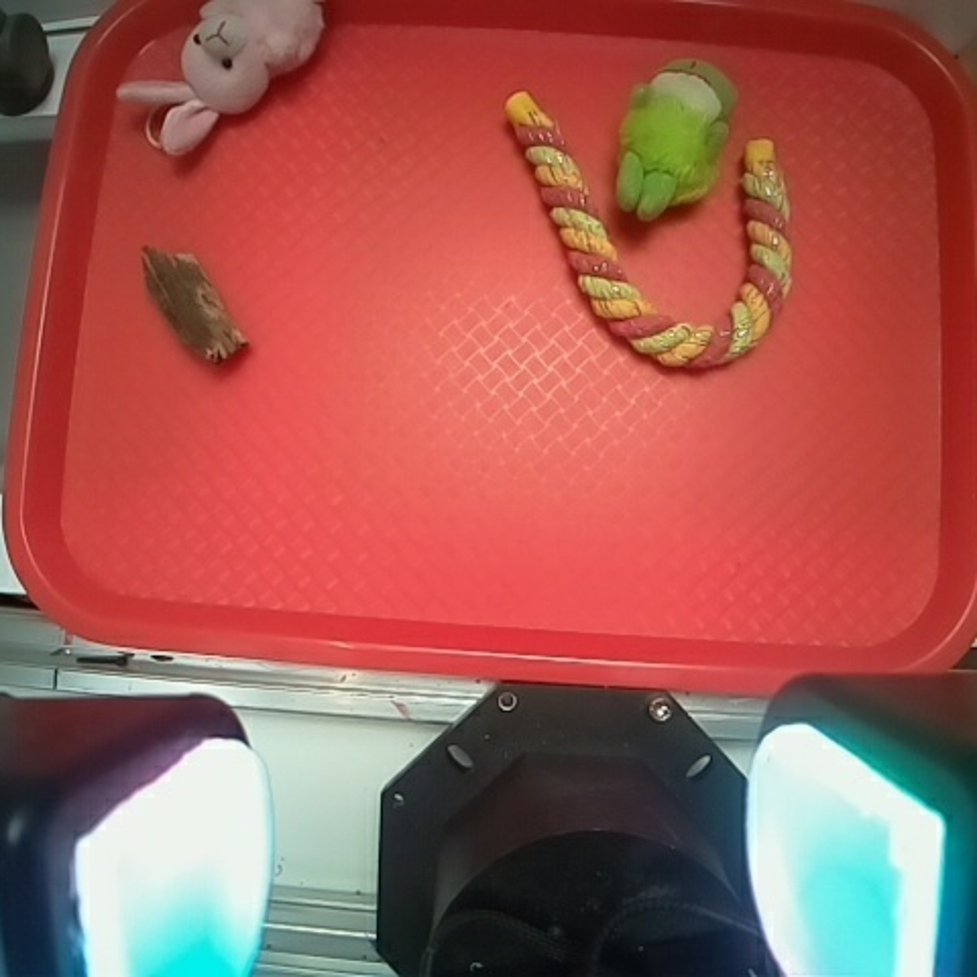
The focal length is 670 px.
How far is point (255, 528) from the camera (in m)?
0.281
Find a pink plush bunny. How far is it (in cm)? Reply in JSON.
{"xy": [226, 51], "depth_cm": 26.8}
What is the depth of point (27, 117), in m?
0.300
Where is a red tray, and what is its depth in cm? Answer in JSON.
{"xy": [471, 509], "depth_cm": 27.8}
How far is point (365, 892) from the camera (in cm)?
27.1
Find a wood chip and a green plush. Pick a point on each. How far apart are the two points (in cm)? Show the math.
Wood chip: at (194, 304), depth ≈ 27.3 cm
Green plush: at (672, 137), depth ≈ 25.8 cm
Difference in the image plane ≈ 20.3 cm
Depth difference = 27.3 - 25.8 = 1.5 cm
Straight-line distance = √(difference in the image plane² + depth difference²) = √(20.3² + 1.5²) = 20.4 cm
